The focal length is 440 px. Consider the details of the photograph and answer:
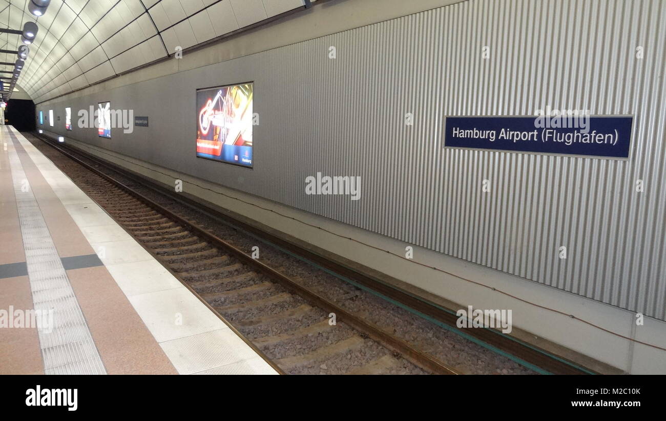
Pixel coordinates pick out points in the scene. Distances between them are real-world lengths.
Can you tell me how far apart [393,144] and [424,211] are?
3.53 feet

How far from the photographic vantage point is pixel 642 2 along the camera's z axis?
3.57 metres

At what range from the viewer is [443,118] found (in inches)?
210

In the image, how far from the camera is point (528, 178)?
4.47 m

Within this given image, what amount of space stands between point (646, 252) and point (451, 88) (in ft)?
8.67

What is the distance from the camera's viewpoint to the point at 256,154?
944 cm

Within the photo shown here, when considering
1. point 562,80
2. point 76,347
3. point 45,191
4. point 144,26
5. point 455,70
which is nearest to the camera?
point 76,347

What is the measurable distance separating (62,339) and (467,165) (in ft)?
14.2

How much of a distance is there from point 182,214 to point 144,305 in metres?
6.87

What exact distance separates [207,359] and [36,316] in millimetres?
1847

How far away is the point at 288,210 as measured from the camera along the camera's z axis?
875 cm

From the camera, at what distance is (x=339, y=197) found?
7.16 m

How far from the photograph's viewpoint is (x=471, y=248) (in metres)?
5.12

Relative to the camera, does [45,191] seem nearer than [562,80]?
No

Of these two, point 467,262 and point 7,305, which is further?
point 467,262

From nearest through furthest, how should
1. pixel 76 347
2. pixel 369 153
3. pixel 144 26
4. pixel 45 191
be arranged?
1. pixel 76 347
2. pixel 369 153
3. pixel 45 191
4. pixel 144 26

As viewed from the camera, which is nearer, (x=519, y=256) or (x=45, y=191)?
(x=519, y=256)

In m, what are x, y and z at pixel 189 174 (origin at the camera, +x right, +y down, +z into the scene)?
(-4.15, -1.06, 12.77)

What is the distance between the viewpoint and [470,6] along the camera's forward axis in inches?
193

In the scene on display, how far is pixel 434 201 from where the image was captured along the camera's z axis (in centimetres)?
554

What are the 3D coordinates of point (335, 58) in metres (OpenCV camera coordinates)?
(0.04, -2.41, 6.97)

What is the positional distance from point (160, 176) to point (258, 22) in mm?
8674

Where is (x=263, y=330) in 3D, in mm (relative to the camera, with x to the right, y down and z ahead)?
(-779, 1346, 4941)
